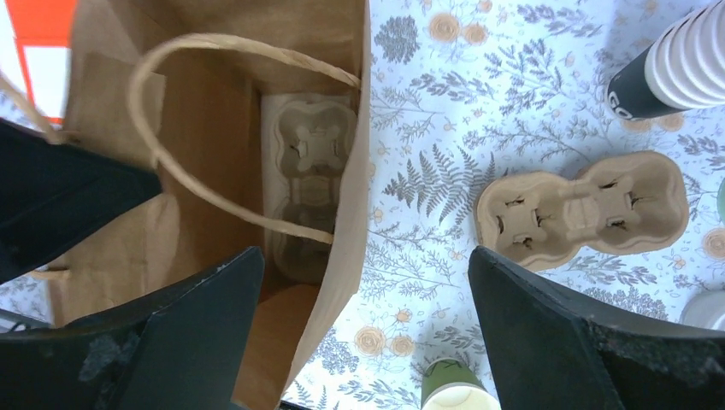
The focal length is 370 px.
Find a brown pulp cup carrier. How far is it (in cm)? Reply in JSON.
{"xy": [615, 211], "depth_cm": 42.7}
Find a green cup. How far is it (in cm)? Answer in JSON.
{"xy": [454, 390], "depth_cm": 36.6}
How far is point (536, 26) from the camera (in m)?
0.461
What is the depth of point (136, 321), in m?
0.074
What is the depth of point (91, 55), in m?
0.179
